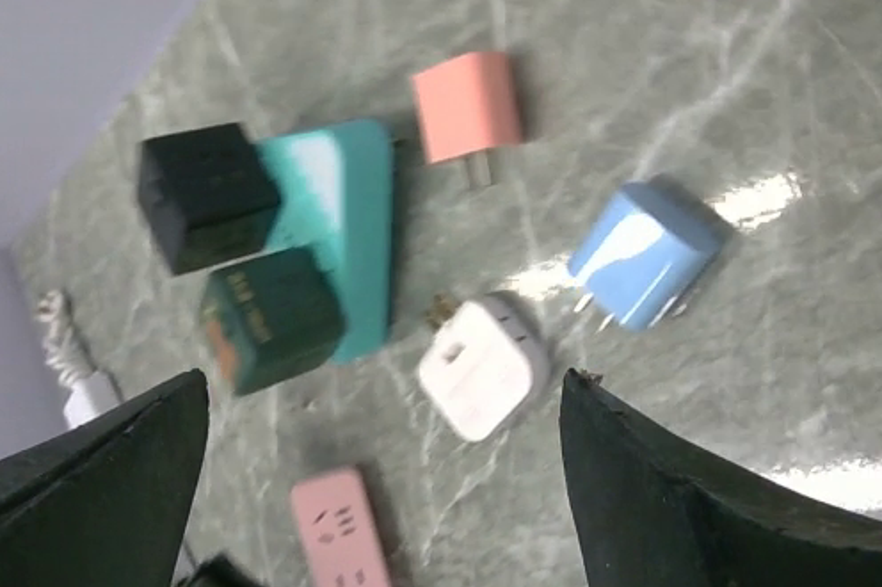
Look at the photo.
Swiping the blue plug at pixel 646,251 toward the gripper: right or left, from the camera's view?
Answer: left
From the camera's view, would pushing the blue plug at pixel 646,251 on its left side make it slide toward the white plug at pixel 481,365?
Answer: no
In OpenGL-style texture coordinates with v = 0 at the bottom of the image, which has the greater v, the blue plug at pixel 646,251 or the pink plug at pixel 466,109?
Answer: the pink plug
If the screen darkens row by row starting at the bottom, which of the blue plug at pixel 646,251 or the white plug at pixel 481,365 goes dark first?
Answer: the white plug
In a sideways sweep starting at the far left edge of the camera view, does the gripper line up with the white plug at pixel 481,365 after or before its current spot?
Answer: after
